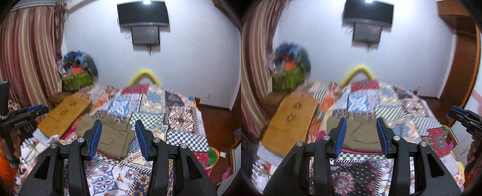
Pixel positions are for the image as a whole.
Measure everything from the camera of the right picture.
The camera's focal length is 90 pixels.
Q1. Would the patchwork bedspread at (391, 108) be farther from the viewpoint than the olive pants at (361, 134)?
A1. yep

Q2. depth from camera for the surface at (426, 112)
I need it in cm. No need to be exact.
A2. 56cm

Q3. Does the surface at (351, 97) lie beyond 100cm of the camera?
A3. nope

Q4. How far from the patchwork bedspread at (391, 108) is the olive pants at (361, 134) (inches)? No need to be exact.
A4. 13in

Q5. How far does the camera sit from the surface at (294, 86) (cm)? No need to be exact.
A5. 109cm

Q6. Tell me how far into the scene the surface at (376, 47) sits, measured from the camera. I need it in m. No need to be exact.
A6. 1.28m

